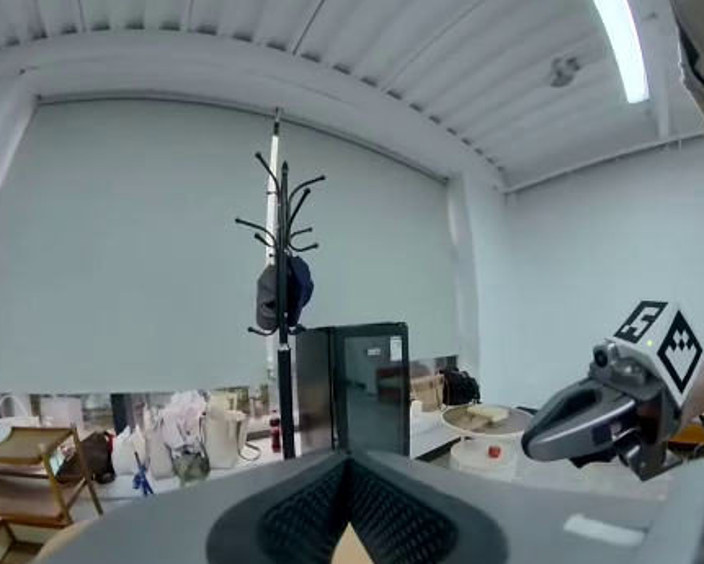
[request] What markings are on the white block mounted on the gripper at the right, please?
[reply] Black-and-white square marker patterns
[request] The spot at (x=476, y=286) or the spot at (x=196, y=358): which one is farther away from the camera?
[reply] spot at (x=476, y=286)
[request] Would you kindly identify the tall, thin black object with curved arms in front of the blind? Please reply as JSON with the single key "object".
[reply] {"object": "coat stand"}
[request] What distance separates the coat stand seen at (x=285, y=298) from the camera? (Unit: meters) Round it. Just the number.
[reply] 0.9
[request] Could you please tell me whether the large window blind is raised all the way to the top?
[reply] No, the blind is pulled most of the way down.
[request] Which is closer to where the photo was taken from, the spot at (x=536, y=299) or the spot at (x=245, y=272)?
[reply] spot at (x=245, y=272)
